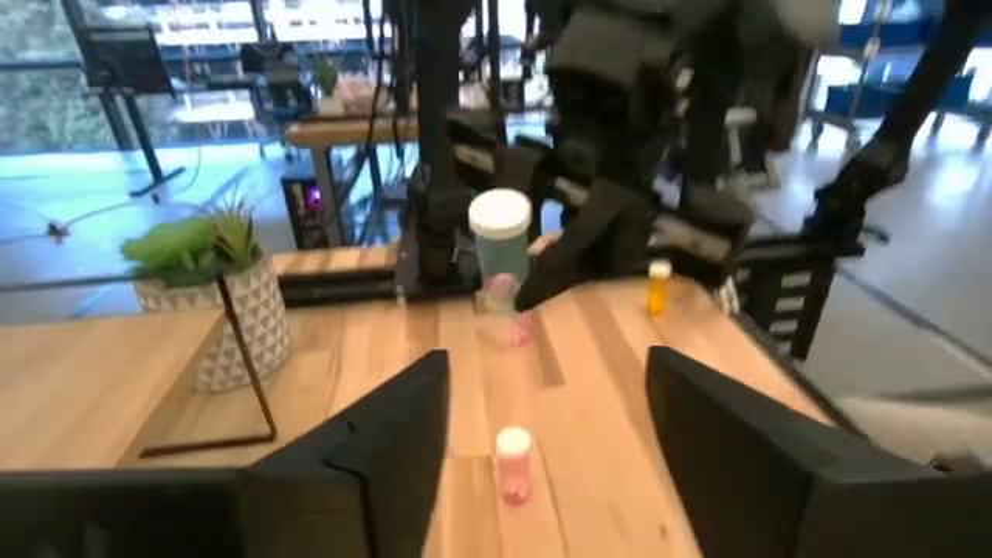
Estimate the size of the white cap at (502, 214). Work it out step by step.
Actual span ≈ 2.7 cm
Endpoints: (468, 214), (530, 214)
Apparent span = 530 - 468 = 62 px
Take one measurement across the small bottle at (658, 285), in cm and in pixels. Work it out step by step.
Actual span ≈ 6.8 cm
Endpoints: (657, 314), (660, 261)
Apparent span = √((660 - 657)² + (314 - 261)²) = 53 px
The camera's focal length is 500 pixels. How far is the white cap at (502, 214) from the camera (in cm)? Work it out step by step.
Depth = focal length · actual span / apparent span = 500 · 2.7 / 62 = 21.8 cm
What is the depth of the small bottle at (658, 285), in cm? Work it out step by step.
Depth = focal length · actual span / apparent span = 500 · 6.8 / 53 = 64.2 cm
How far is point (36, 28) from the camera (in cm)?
339.4
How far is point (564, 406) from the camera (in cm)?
50.3
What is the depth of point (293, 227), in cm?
243.1
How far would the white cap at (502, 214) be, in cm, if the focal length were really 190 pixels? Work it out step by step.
Depth = focal length · actual span / apparent span = 190 · 2.7 / 62 = 8.3 cm
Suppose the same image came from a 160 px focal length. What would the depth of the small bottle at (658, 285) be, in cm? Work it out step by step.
Depth = focal length · actual span / apparent span = 160 · 6.8 / 53 = 20.5 cm
